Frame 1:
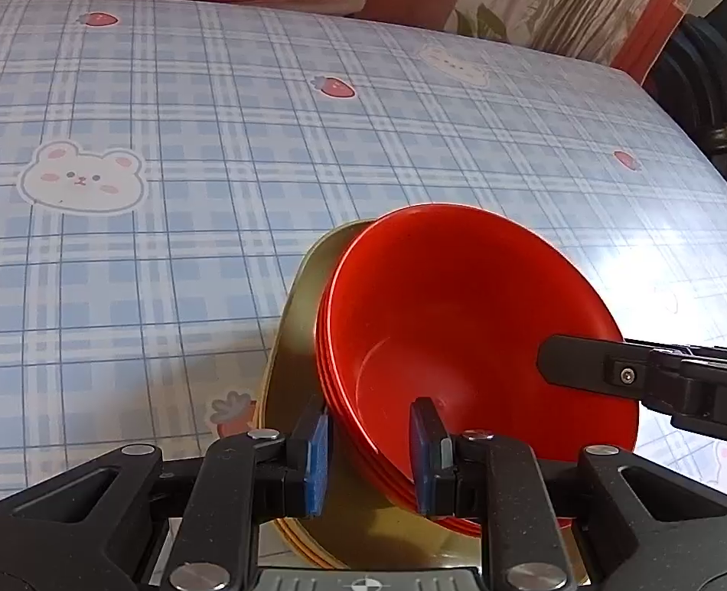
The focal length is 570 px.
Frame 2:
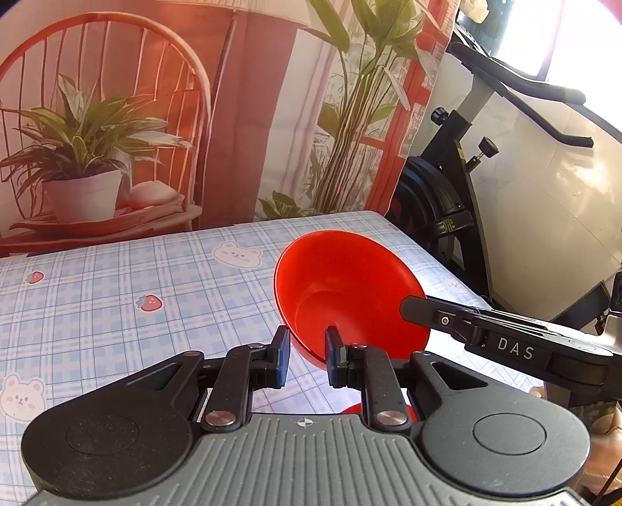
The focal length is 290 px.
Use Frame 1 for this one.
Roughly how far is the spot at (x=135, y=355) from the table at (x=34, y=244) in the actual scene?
Roughly 0.073 m

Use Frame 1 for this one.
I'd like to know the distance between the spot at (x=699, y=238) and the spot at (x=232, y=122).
Roughly 0.383 m

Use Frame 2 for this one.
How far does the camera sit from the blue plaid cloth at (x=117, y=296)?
Roughly 0.280 m

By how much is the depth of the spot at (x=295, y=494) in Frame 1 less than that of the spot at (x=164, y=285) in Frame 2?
0.215 m

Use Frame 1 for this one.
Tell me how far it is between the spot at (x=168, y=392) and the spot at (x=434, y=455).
Roughly 0.134 m

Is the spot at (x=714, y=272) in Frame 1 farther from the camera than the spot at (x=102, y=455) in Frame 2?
Yes

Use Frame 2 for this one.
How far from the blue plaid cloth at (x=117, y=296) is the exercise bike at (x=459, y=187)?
Roughly 0.778 m

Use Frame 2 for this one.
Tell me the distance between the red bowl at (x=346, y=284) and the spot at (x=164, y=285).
Roughly 0.222 m

